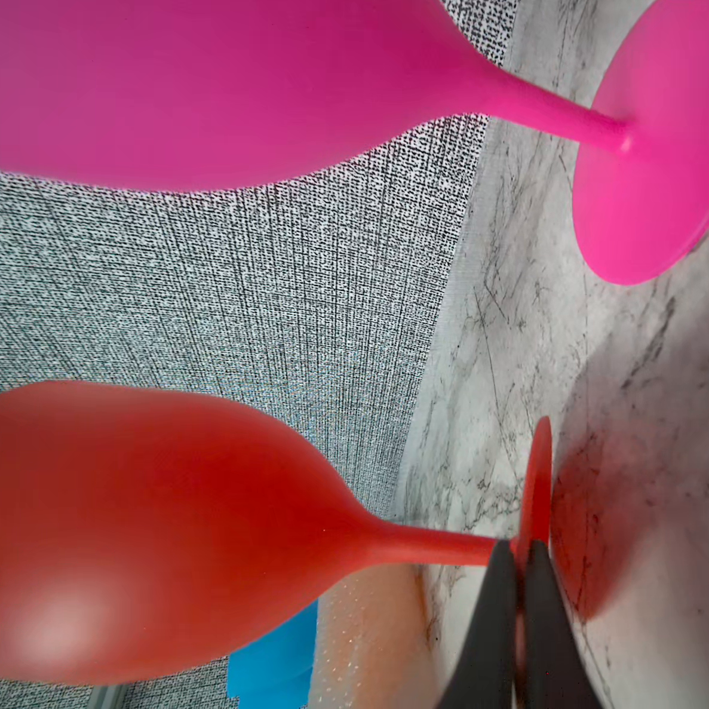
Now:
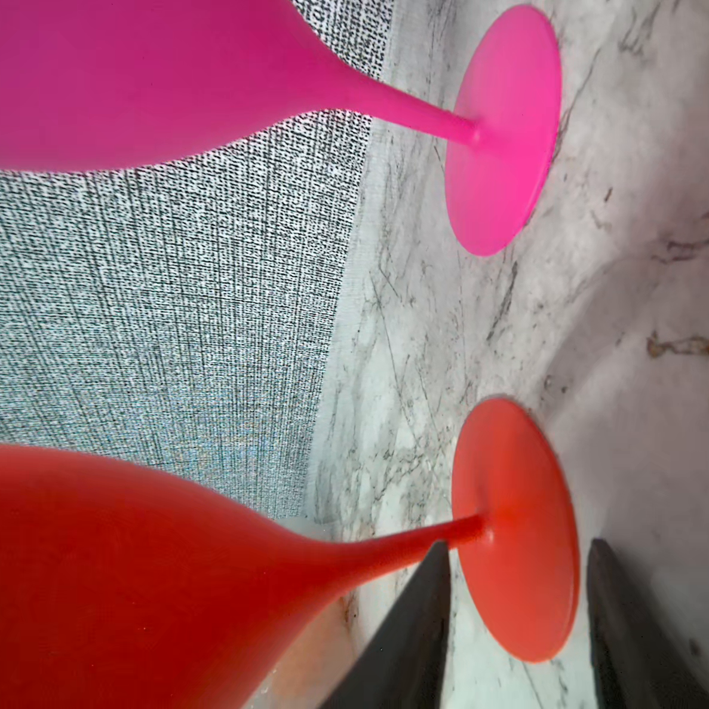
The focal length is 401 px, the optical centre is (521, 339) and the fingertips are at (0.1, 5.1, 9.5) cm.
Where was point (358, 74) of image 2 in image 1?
[499, 72]
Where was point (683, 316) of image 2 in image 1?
out of view
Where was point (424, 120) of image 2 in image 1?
[561, 122]
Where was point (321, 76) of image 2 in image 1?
[461, 75]
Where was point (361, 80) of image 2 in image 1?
[501, 79]
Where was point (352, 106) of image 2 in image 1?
[485, 107]
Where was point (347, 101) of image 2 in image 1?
[482, 102]
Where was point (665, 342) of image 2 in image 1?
out of view
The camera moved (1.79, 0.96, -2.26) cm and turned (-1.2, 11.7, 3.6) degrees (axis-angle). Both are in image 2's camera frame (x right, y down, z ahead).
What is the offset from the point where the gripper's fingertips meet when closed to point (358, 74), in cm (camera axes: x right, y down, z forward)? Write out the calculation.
Same point in image 1: (499, 72)
Lens distortion: small
With the camera's turn undone = (499, 72) rotated by (1.2, -11.7, -3.6) degrees = (396, 54)
Disparity in x = 396 − 358 = 38 px
Pixels from centre = 396 − 521 = -125 px
Depth = (focal length × move right − pixels from centre × move ahead) / disparity = (401 × 1.79 − (-125) × (-2.26)) / 38 = (717.79 − 282.5) / 38 = 435.29 / 38 = 11.5 cm
Right of the camera ≈ -4.7 cm
Down from the camera ≈ -7.1 cm
Offset = (right, down, depth) − fingertips = (-4.7, -7.1, 11.5) − (0.1, 5.1, 9.5) = (-4.8, -12.2, 2.0) cm
Would closing now pinch that exact spot? no
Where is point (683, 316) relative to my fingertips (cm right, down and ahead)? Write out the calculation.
Same point in image 1: out of view, so can't triangulate
Estimated depth ≈ 7.9 cm
Right of the camera = (x − centre x) × depth / focal length = (683 − 521) × 7.9 / 401 = 3.2 cm
Down from the camera = (y − centre y) × depth / focal length = (316 − 339) × 7.9 / 401 = -0.5 cm
Offset = (right, down, depth) − fingertips = (3.2, -0.5, 7.9) − (0.1, 5.1, 9.5) = (3.1, -5.6, -1.6) cm
Would closing now pinch that exact spot? no
